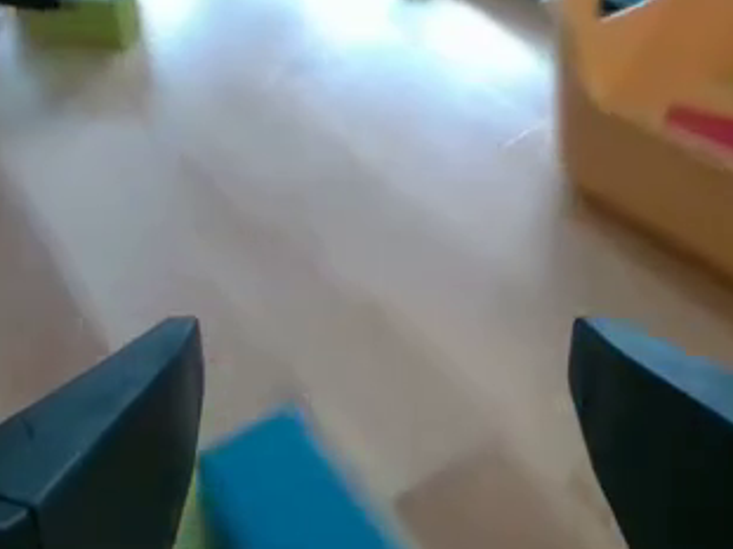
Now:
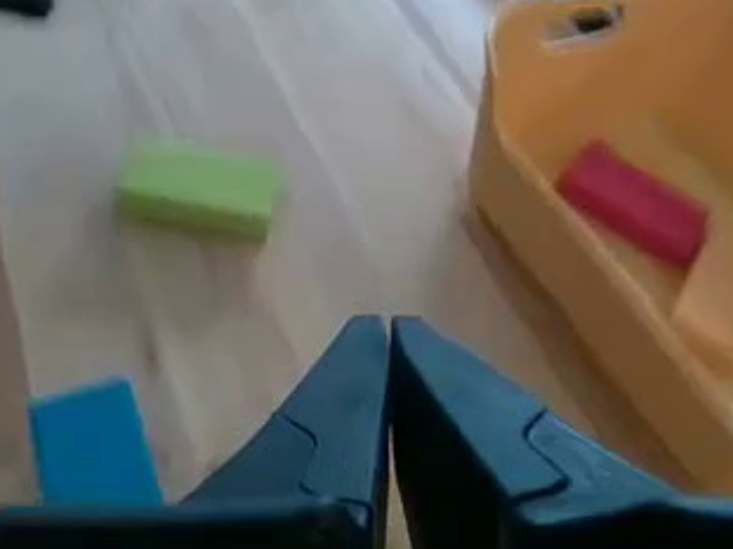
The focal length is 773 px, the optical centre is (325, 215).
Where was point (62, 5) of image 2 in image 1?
[101, 113]
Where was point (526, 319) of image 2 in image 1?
[676, 280]
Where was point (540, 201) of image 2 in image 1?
[659, 141]
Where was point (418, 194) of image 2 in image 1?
[513, 194]
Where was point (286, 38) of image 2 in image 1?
[328, 94]
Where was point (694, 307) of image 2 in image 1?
out of view
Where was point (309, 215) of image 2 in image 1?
[412, 235]
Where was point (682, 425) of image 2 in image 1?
out of view
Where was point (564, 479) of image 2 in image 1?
on the gripper
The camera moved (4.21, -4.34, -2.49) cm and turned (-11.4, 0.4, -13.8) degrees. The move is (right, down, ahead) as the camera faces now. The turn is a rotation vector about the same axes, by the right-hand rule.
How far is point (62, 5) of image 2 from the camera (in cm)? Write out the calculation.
In image 1: (101, 113)
Lens distortion: small
Without the rotation = (101, 113) rotated by (11.4, -0.4, 13.8) degrees = (134, -104)
Shift in y = -104 - 5 = -109 px
Pixels from centre = -104 - 215 = -319 px
Depth = (focal length × move down - pixels from centre × move ahead) / shift = (773 × (-4.34) - (-319) × (-2.49)) / (-109) = (-3354.82 - 794.31) / (-109) = -4149.13 / (-109) = 38.1 cm
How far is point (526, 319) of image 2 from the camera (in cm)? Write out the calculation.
In image 1: (676, 280)
Lens distortion: small
Without the rotation = (676, 280) rotated by (11.4, -0.4, 13.8) degrees = (660, 208)
Shift in x = 660 - 526 = 134 px
Pixels from centre = 660 - 325 = 335 px
Depth = (focal length × move right - pixels from centre × move ahead) / shift = (773 × 4.21 - 335 × (-2.49)) / 134 = (3254.33 - (-834.15)) / 134 = 4088.48 / 134 = 30.5 cm
